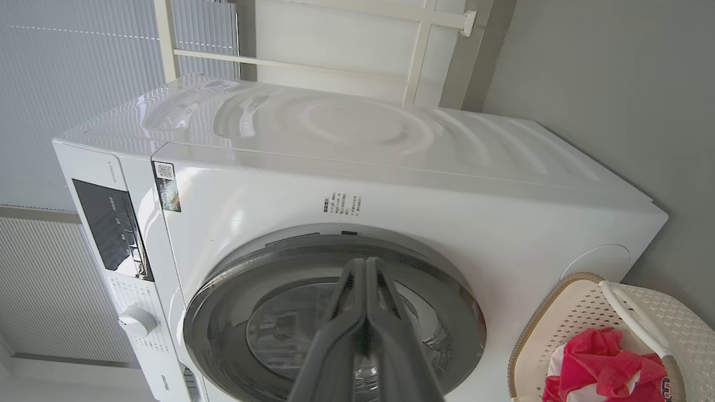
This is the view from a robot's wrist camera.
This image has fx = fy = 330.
Q: Estimate the distance from the camera to the cream basket near (704, 350). Report lengths in m.
A: 0.340 metres
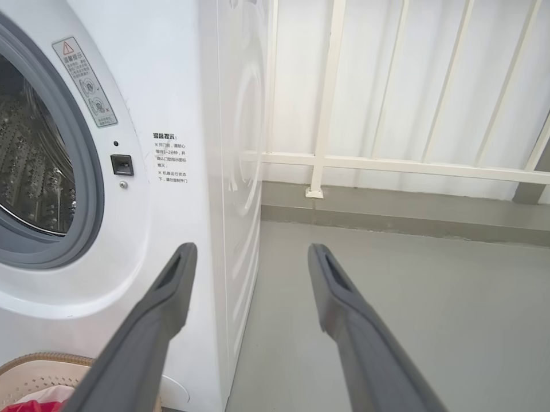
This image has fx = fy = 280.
Q: Estimate the distance from the camera to the white railing near (392, 166). Report lengths in m.
A: 1.229 metres
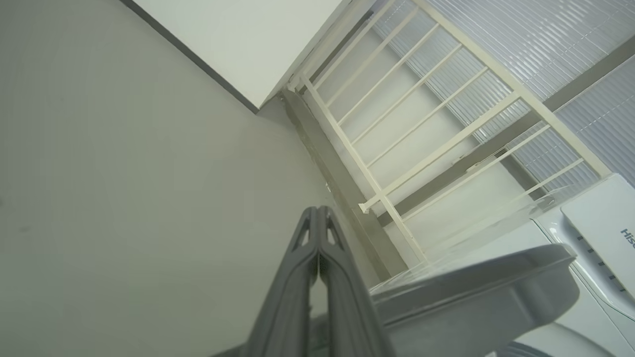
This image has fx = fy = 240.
Q: Estimate the distance from the camera to the spot at (584, 326). Report lengths in m.
A: 0.358 metres
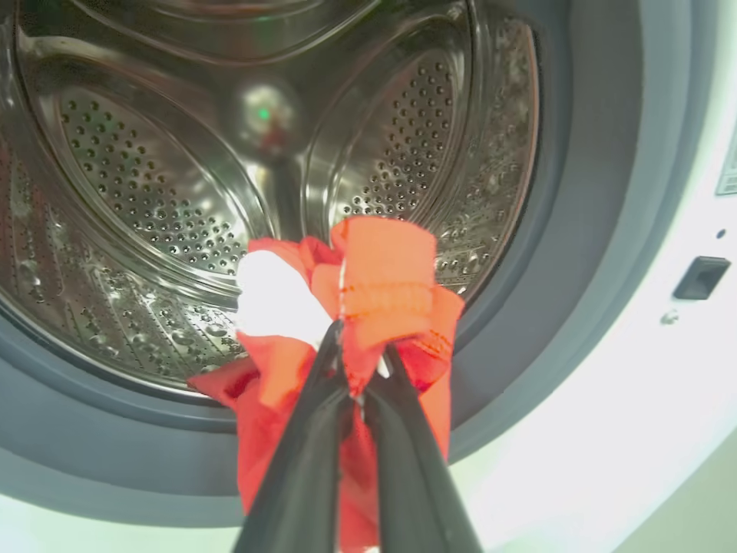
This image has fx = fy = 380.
Q: Estimate the distance from the camera to the spot at (61, 61). Report lengths in m.
A: 0.379 metres
